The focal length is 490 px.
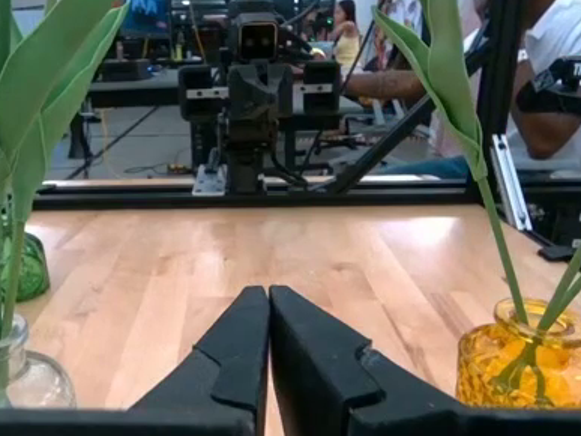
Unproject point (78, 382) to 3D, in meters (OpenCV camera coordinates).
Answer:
(-0.164, 0.128, 0.354)

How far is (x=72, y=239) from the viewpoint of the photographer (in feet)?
2.039

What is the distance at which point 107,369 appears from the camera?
1.223 ft

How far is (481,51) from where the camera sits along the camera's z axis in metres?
0.730

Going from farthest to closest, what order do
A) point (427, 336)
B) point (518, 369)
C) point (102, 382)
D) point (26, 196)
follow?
point (427, 336) → point (102, 382) → point (518, 369) → point (26, 196)

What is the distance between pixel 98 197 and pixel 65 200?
0.053m

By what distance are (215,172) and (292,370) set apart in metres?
0.768

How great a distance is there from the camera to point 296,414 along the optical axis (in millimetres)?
84

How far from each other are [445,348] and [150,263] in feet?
1.072

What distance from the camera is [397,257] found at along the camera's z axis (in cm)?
59.7

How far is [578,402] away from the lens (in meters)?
0.263

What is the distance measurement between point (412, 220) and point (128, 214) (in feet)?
1.373

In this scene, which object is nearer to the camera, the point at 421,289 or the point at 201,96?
the point at 421,289

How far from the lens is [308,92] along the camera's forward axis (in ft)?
1.969

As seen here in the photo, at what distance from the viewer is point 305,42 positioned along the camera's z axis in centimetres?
60.2

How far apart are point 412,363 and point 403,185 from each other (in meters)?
0.471

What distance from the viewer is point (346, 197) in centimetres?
78.0

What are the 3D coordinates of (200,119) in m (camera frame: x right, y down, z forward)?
(-0.112, -0.121, 0.593)

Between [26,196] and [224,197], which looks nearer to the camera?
[26,196]

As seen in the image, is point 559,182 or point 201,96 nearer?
point 201,96

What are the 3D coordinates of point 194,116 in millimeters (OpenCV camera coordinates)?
(-119, -124, 590)

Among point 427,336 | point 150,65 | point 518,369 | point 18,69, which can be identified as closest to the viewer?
point 18,69

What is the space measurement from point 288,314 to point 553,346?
233 mm
